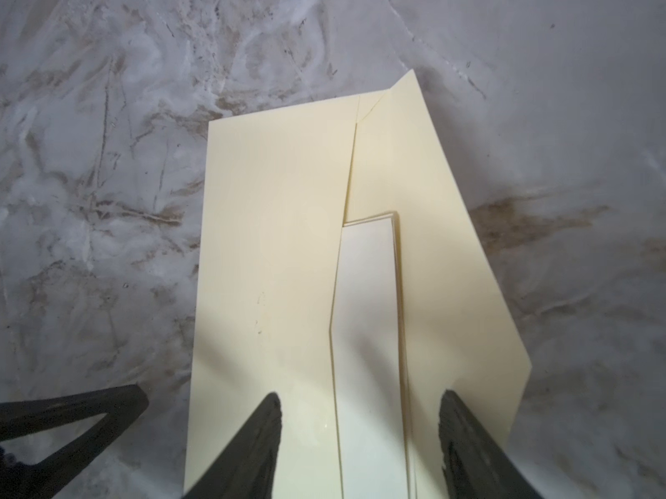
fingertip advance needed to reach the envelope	8.8 cm
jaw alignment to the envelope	left 2.5 cm / up 5.6 cm
